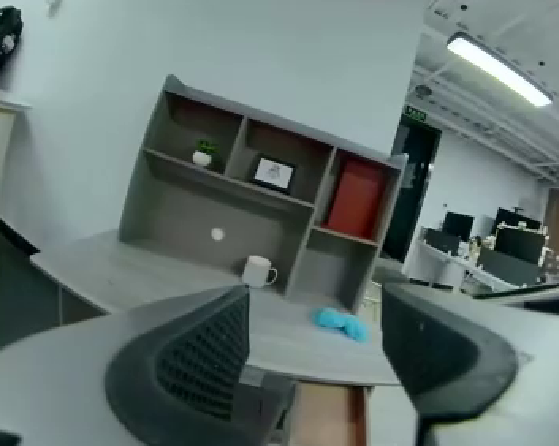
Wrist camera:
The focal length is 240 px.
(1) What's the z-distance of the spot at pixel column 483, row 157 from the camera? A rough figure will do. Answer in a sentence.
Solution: That's 11 ft.
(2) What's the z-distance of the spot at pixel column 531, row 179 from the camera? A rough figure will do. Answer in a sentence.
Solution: That's 10 ft.
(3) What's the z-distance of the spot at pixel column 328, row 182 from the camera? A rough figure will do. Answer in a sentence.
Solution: That's 3 ft.
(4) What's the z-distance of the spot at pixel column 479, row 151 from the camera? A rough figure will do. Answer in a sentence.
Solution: That's 10 ft.
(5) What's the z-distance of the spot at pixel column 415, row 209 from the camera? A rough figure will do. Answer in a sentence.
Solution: That's 12 ft.
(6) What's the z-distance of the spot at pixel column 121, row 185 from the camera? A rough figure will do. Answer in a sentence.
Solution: That's 3 ft.
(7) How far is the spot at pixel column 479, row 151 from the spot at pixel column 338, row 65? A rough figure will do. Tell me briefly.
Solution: Somewhere around 14 ft.
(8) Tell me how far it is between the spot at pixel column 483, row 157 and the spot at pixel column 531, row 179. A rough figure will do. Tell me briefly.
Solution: Around 5 ft.
